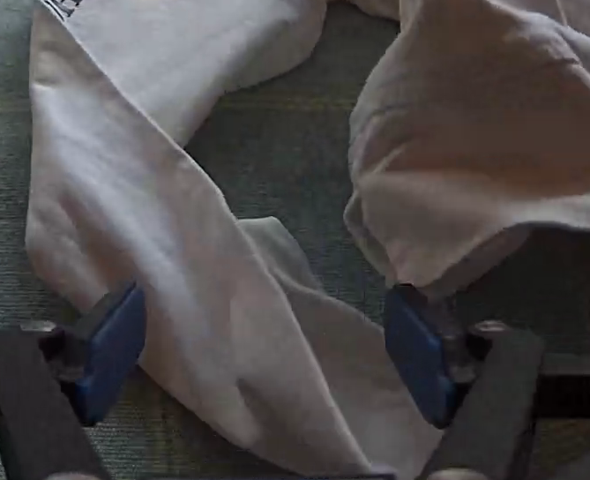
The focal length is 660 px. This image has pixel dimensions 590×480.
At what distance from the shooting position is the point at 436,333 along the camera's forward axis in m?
0.110

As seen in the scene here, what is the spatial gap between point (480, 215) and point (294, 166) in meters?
0.104

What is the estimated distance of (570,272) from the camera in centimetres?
25.0

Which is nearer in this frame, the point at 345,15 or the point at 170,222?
the point at 170,222

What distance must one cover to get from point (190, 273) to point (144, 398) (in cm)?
4.0

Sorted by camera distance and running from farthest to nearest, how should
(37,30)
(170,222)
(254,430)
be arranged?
(37,30), (170,222), (254,430)

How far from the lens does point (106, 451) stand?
0.179 meters

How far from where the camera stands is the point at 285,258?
22.7cm

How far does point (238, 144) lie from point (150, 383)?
0.341ft

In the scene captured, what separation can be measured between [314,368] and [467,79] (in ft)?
0.284

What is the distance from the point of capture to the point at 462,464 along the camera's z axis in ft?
0.216

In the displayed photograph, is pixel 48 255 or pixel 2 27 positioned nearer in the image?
pixel 48 255

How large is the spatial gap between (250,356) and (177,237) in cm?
4.4

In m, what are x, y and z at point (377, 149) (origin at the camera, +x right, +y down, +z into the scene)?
(0.022, -0.024, 0.174)

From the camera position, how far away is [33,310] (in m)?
0.199

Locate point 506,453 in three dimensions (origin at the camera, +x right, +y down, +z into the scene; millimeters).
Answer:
(23, 24, 68)

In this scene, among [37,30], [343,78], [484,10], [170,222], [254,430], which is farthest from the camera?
[343,78]

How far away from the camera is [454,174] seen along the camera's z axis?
168 mm

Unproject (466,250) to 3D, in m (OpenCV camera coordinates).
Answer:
(0.043, 0.003, 0.163)

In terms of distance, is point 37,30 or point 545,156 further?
point 37,30

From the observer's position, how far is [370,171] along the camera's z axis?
7.01 inches

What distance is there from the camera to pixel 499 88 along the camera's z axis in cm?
15.6
